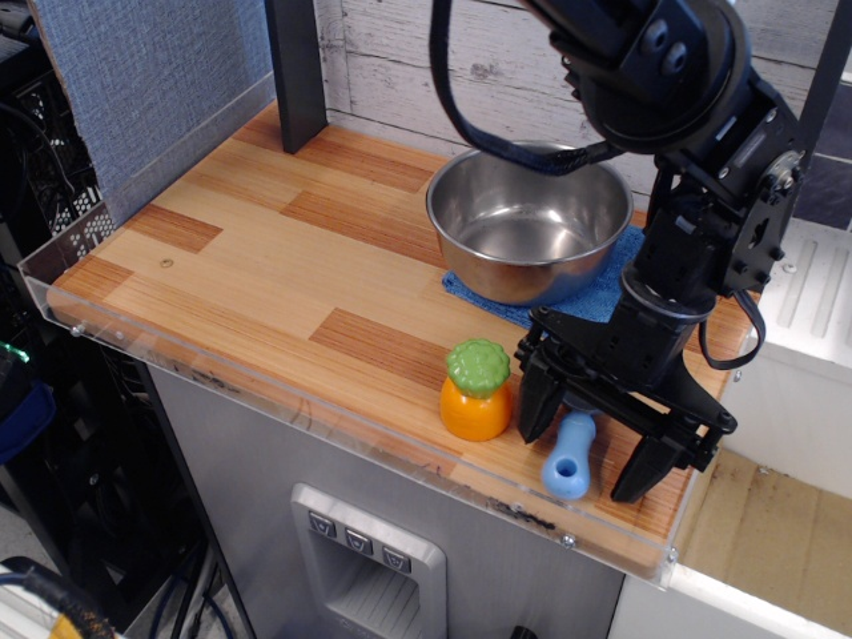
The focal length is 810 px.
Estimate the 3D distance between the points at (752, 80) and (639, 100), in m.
0.061
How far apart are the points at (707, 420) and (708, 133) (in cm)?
15.7
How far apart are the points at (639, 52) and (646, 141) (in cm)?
3.9
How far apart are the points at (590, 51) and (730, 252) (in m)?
0.123
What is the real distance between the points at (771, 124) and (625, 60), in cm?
8.6
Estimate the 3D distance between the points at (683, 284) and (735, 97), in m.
0.106
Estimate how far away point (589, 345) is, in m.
0.370
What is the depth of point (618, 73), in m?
0.205
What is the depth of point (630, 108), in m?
0.235
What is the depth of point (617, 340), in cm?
35.1
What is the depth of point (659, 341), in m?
0.338
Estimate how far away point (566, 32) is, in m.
0.213
